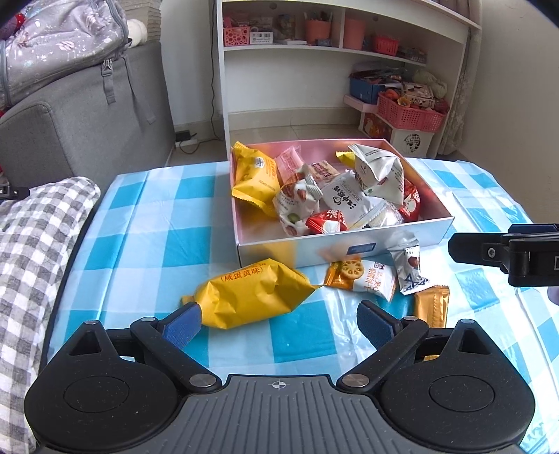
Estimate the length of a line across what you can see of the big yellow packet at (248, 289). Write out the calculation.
Real size: about 4.6 cm
Edges: (242, 268), (259, 321)
Apparent size = sqrt((259 - 242)^2 + (321 - 268)^2) = 56 px
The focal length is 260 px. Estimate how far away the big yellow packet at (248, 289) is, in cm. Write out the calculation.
Depth = focal length * real size / apparent size = 260 * 4.6 / 56 = 21.4 cm
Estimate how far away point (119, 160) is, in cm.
49.1
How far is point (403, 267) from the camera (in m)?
0.250
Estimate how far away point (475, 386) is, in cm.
4.6
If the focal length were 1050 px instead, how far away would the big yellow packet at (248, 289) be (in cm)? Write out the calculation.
Depth = focal length * real size / apparent size = 1050 * 4.6 / 56 = 86.2 cm
